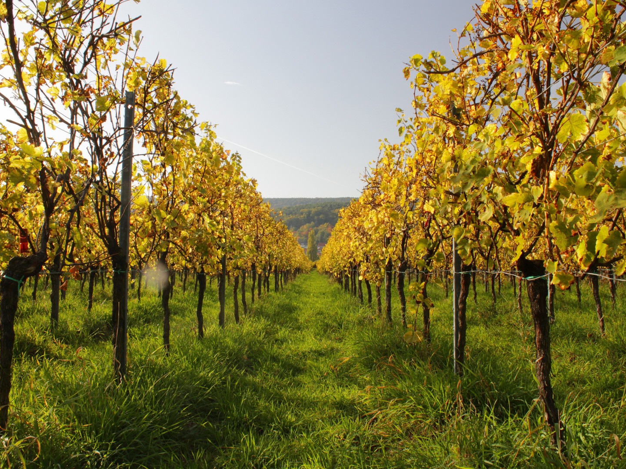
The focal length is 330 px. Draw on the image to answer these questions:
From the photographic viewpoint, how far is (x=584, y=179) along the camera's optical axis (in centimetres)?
131

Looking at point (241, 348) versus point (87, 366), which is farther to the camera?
point (241, 348)

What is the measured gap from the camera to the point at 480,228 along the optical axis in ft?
8.27

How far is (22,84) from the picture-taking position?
92.0 inches

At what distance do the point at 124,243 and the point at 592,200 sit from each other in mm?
4029

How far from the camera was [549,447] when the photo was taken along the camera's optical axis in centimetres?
210

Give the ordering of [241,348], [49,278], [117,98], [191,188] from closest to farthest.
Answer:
[117,98]
[191,188]
[241,348]
[49,278]

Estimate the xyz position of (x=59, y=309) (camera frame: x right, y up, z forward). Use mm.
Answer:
(-5774, -1720, 7544)

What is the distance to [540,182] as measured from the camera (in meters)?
1.96

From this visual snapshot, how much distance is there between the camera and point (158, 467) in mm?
2707

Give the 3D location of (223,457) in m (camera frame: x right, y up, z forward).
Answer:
(-0.78, -1.97, 2.89)

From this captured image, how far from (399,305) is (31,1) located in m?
10.3

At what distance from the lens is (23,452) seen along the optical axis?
7.70ft

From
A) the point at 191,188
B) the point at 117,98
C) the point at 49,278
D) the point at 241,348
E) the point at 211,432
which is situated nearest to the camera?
the point at 117,98

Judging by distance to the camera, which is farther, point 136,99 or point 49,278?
point 49,278

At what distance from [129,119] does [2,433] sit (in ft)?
9.43

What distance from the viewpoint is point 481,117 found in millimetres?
2577

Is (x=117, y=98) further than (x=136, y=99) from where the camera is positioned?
No

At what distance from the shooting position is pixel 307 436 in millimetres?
3235

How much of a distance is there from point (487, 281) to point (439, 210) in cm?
1373

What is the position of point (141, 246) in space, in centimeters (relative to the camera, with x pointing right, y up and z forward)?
(-208, -15, 399)

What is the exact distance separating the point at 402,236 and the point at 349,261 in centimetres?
552

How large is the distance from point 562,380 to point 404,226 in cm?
276
